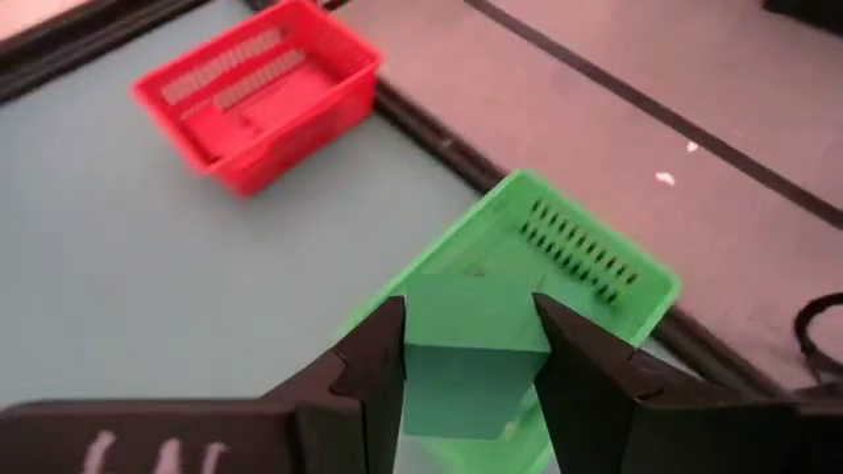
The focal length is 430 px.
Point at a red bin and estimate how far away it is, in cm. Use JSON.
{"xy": [257, 92], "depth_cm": 35.1}
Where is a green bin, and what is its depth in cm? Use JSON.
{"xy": [580, 257], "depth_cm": 26.7}
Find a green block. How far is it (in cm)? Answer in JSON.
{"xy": [473, 348], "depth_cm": 8.6}
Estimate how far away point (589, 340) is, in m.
0.078
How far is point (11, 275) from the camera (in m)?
0.284
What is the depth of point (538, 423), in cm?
21.9
